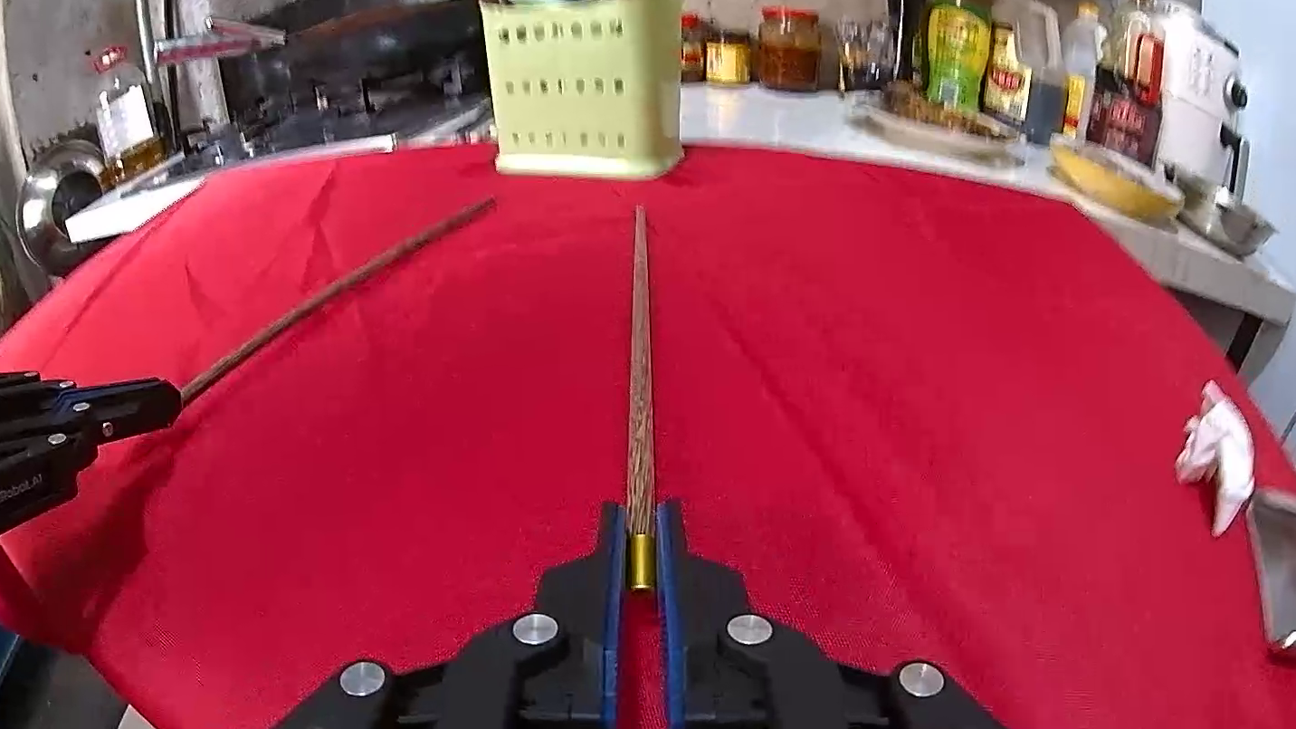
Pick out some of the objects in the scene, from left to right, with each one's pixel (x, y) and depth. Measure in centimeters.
glass jar: [693, 28]; 70.2 cm
glass jar: [728, 52]; 71.3 cm
glass jar: [789, 39]; 66.1 cm

